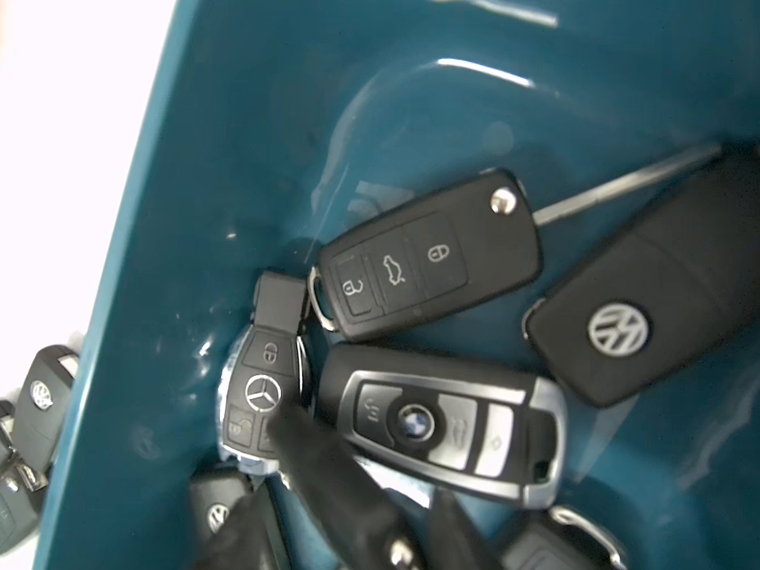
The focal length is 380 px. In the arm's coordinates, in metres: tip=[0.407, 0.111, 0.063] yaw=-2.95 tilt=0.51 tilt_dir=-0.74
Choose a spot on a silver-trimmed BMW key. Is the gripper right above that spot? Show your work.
Silver-trimmed BMW key: pixel (442, 426)
Going straight down, the gripper lands at: (343, 516)
Gap right in the picture: about 0.022 m
Gap up in the picture: about 0.015 m
Picture right, in the arm's axes = (cos(yaw), sin(yaw)) = (cos(-2.95), sin(-2.95)) = (-0.982, -0.190)
Picture up, in the arm's axes = (-sin(yaw), cos(yaw)) = (0.190, -0.982)
Move = gap right * picture right + gap up * picture up = 0.022 * (-0.982, -0.190) + 0.015 * (0.190, -0.982) = (-0.019, -0.019) m
New position = tip + move = (0.407, 0.111) + (-0.019, -0.019) = (0.388, 0.092) m
Length of the move = sqrt((-0.019)^2 + (-0.019)^2) = 0.027 m
Lined up (within 0.02 m)? 0.027 >= 0.02, so no
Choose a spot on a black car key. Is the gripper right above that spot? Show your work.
Black car key: pixel (355, 507)
Going straight down, the gripper lands at: (343, 516)
Gap right in the picture: about 0.006 m
Gap up in the picture: about 0.009 m
Picture right, in the arm's axes = (cos(yaw), sin(yaw)) = (cos(-2.95), sin(-2.95)) = (-0.982, -0.190)
Picture up, in the arm's axes = (-sin(yaw), cos(yaw)) = (0.190, -0.982)
Move = gap right * picture right + gap up * picture up = 0.006 * (-0.982, -0.190) + 0.009 * (0.190, -0.982) = (-0.004, -0.010) m
New position = tip + move = (0.407, 0.111) + (-0.004, -0.010) = (0.403, 0.101) m
Length of the move = sqrt((-0.004)^2 + (-0.010)^2) = 0.011 m
Lined up (within 0.02 m)? 0.011 < 0.02, so yes
